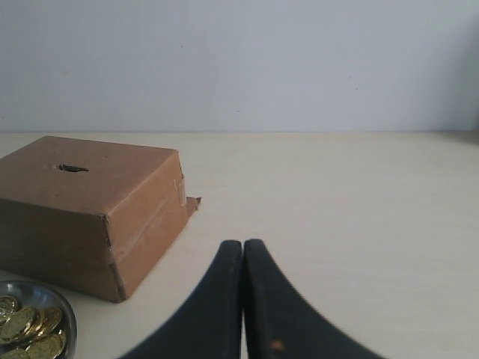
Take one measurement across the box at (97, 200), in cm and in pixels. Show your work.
Actual size ~ 17.6 cm
Endpoints: (88, 293), (103, 142)
Size in pixels = sqrt((103 - 88)**2 + (293 - 142)**2) = 152 px
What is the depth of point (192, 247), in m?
0.445
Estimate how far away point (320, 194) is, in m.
0.527
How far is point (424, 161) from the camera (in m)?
0.592
